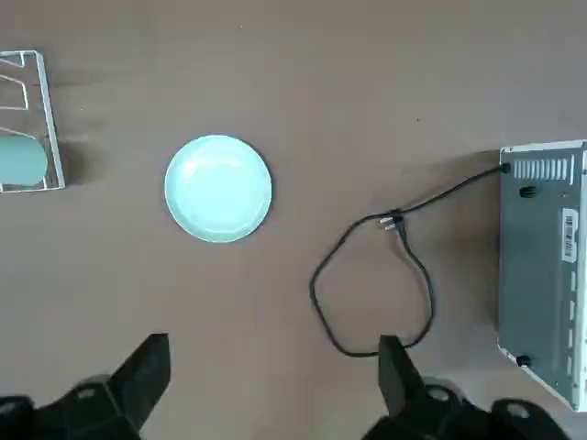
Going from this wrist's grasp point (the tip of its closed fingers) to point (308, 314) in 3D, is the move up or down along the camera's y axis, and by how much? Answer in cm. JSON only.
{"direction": "down", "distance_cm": 11.8}

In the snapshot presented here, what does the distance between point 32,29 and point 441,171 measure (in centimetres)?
73.1

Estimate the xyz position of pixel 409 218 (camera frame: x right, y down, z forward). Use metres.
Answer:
(0.205, -0.012, 0.636)

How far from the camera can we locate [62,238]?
646mm

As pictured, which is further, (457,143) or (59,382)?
(59,382)

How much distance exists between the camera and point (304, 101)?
1.980 feet

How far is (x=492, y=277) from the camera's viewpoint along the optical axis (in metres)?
0.653

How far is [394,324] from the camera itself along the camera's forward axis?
67.0 cm

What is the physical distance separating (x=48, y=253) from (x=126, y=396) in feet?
2.222

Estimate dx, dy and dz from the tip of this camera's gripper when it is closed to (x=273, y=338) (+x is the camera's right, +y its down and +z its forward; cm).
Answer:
(-3.2, 16.6, 52.0)

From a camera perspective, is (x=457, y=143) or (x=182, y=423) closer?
(x=457, y=143)

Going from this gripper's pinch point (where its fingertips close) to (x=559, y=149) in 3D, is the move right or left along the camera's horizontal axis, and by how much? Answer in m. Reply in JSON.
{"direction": "right", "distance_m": 0.356}

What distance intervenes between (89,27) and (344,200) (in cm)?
51.7

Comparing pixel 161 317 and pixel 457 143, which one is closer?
pixel 457 143

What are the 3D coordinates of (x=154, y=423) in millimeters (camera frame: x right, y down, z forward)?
(-282, 397, 707)

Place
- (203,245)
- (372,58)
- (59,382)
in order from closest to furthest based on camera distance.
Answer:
(372,58), (203,245), (59,382)

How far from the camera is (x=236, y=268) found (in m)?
0.653

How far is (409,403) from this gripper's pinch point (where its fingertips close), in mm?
73

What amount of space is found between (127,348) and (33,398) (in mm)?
221

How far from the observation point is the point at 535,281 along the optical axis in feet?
1.750

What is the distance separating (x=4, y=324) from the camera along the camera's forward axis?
2.209ft

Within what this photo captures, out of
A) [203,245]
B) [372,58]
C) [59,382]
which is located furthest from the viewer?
[59,382]

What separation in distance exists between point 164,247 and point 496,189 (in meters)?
0.604

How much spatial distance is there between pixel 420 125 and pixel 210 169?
36.9 centimetres

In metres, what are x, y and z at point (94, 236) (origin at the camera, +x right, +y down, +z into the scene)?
(-0.365, 0.022, 0.645)

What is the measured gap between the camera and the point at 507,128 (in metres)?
0.609

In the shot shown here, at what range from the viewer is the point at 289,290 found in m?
0.660
